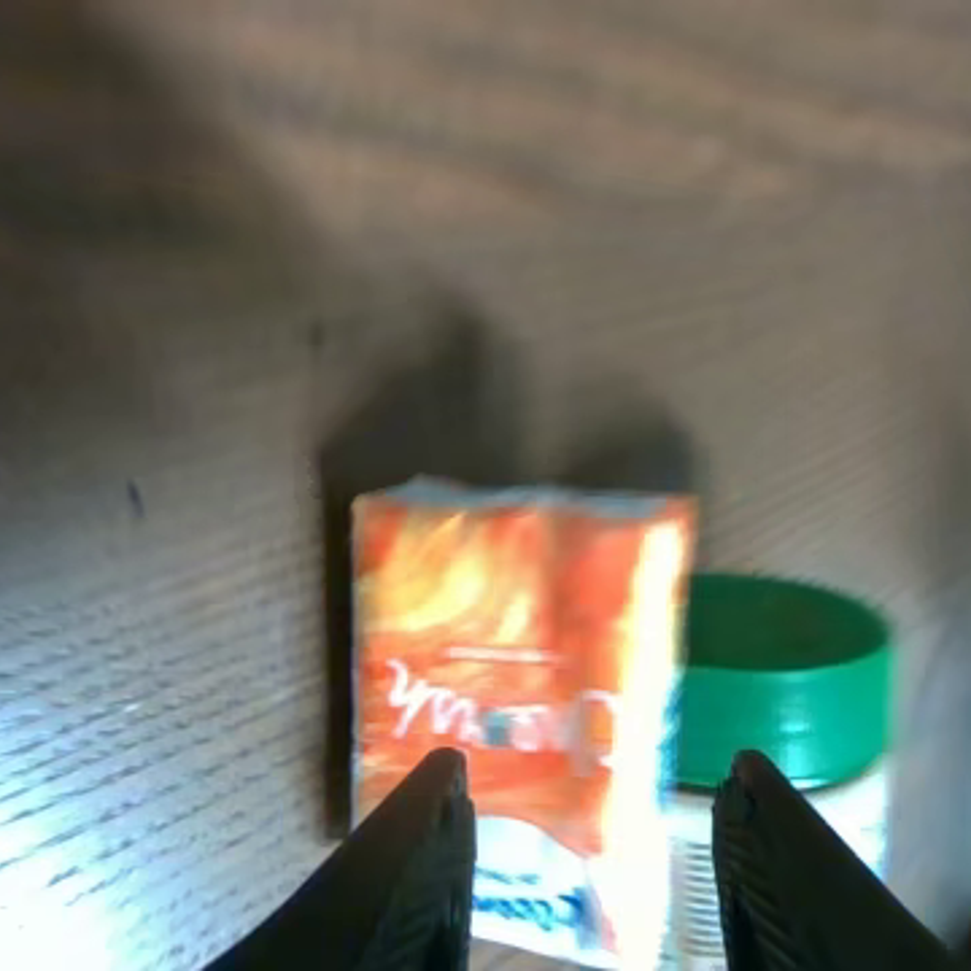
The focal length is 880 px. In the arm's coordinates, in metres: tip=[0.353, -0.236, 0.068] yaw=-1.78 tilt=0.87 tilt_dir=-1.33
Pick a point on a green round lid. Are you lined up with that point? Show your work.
Green round lid: at (786, 678)
Going straight down, the gripper lands at: (256, 650)
Error right in the picture ≈ 0.067 m
Error up in the picture ≈ -0.006 m
Picture right, in the arm's axes = (cos(yaw), sin(yaw)) = (cos(-1.78), sin(-1.78)) = (-0.208, -0.978)
Picture up, in the arm's axes = (-sin(yaw), cos(yaw)) = (0.978, -0.208)
Move = error right × picture right + error up × picture up = 0.067 × (-0.208, -0.978) + (-0.006) × (0.978, -0.208) = (-0.020, -0.064) m
Goal = tip + move = (0.353, -0.236) + (-0.020, -0.064) = (0.333, -0.300) m
Distance to move = √((-0.020)² + (-0.064)²) = 0.067 m
Lined up (within 0.02 m)? 0.067 ≥ 0.02, so no
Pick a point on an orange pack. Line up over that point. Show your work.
Orange pack: at (521, 581)
Going straight down, the gripper lands at: (256, 650)
Error right in the picture ≈ 0.024 m
Error up in the picture ≈ 0.014 m
Picture right, in the arm's axes = (cos(yaw), sin(yaw)) = (cos(-1.78), sin(-1.78)) = (-0.208, -0.978)
Picture up, in the arm's axes = (-sin(yaw), cos(yaw)) = (0.978, -0.208)
Move = error right × picture right + error up × picture up = 0.024 × (-0.208, -0.978) + 0.014 × (0.978, -0.208) = (0.009, -0.026) m
Goal = tip + move = (0.353, -0.236) + (0.009, -0.026) = (0.362, -0.262) m
Distance to move = √(0.009² + (-0.026)²) = 0.028 m
Already lined up (within 0.02 m)? 0.028 ≥ 0.02, so no
